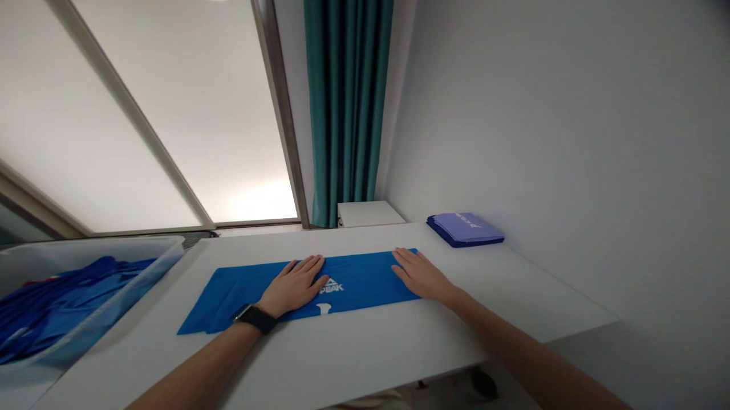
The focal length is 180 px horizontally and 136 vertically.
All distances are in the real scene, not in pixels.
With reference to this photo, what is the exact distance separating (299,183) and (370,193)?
0.587 metres

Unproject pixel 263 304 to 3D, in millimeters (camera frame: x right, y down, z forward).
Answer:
(-169, 214, 299)

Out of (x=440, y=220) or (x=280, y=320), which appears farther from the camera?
(x=440, y=220)

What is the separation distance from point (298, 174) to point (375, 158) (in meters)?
0.617

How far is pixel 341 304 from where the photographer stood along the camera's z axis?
0.348m

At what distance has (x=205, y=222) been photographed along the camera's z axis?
68.16 inches

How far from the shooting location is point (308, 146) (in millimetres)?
1199

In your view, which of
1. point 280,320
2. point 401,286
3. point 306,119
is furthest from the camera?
point 306,119

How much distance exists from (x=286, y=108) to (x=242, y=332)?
1.350 m

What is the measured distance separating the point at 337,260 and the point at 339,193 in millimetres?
1040

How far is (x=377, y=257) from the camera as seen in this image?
0.452 metres

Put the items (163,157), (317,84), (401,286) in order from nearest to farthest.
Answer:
(401,286), (317,84), (163,157)

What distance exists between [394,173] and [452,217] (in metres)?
0.875

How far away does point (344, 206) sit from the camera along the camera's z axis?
1514 millimetres

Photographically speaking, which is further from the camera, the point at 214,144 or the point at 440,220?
the point at 214,144

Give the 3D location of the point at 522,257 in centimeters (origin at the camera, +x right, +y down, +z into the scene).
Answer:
(47.2, 19.8, 53.6)

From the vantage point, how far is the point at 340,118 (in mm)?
1068

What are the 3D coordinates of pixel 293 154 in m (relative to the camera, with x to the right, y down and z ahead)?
(-0.498, -0.499, 1.257)

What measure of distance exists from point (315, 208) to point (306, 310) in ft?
4.150

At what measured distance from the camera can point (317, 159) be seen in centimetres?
122.4

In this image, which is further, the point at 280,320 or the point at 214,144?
the point at 214,144

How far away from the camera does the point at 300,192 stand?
150.7 cm

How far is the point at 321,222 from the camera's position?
5.309 feet
